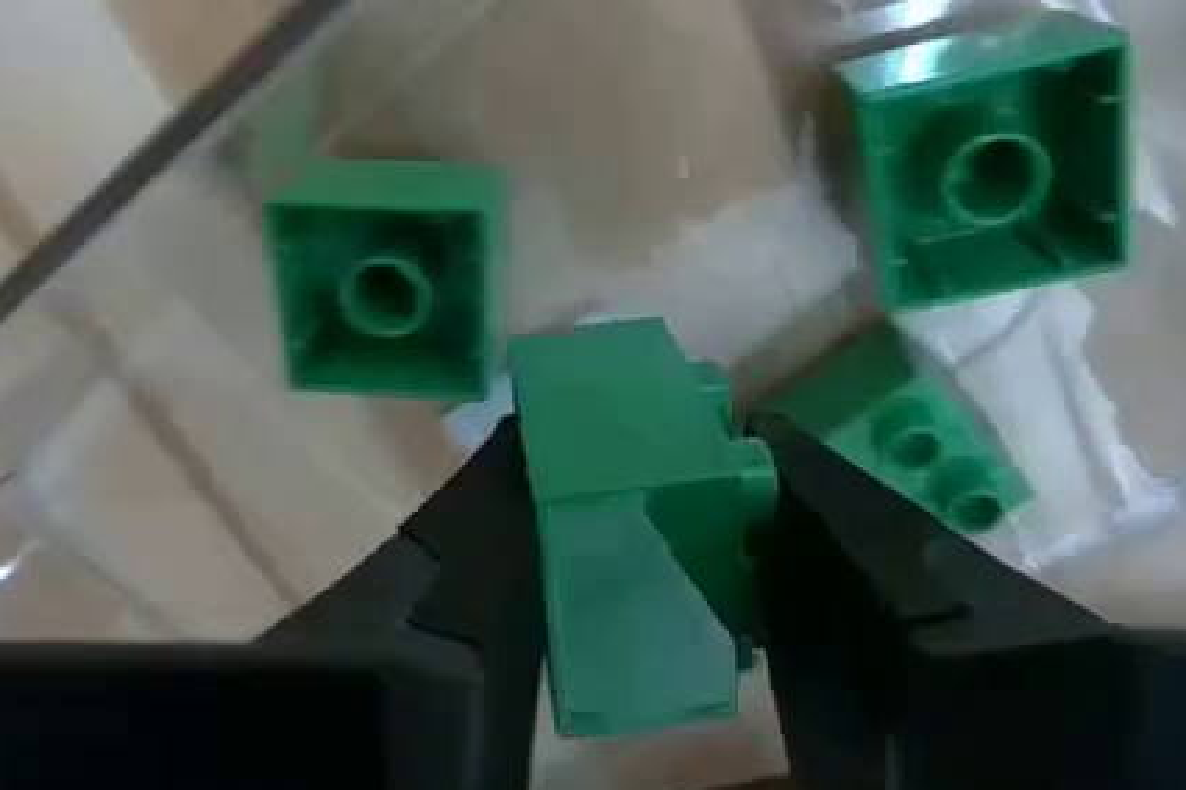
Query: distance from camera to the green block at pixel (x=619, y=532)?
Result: approx. 85 mm
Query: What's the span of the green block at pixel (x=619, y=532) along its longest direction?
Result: approx. 47 mm
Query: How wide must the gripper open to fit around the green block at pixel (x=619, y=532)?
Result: approx. 22 mm
